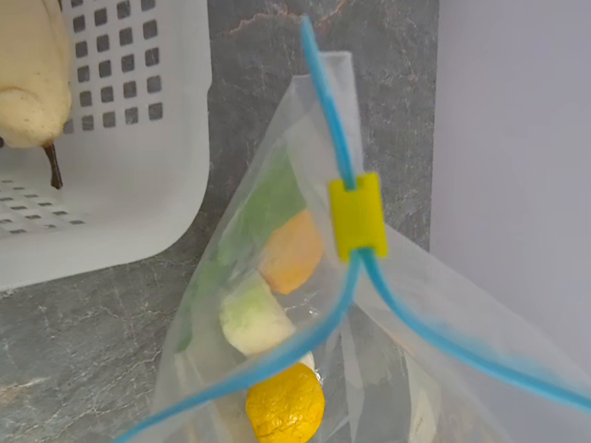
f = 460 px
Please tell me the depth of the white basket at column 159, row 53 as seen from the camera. 190 millimetres or so.
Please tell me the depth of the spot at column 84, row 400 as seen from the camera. 259 millimetres or so.
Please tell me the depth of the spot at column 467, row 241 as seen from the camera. 658 millimetres or so.
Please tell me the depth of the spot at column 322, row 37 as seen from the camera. 436 millimetres or so.
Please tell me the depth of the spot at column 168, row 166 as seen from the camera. 187 millimetres or so.
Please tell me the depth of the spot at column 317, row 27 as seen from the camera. 429 millimetres or so.
